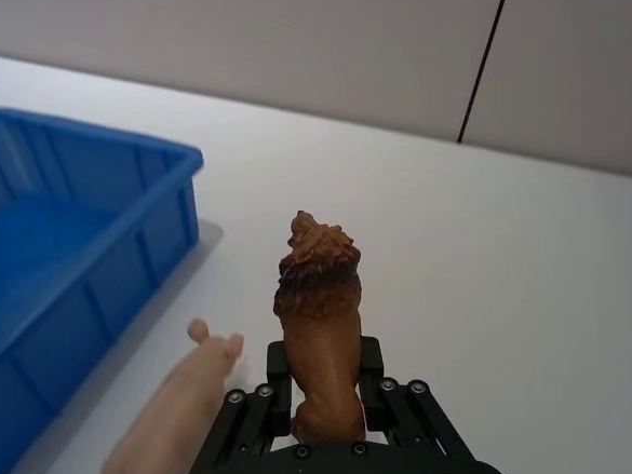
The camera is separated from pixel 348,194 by 38.3 cm.
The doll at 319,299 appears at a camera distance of 15.3 cm.
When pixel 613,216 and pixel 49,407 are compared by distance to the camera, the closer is pixel 49,407.
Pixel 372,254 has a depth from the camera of 32.8 cm.
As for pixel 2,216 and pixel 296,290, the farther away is pixel 2,216.
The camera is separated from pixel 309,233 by 16.0 cm.
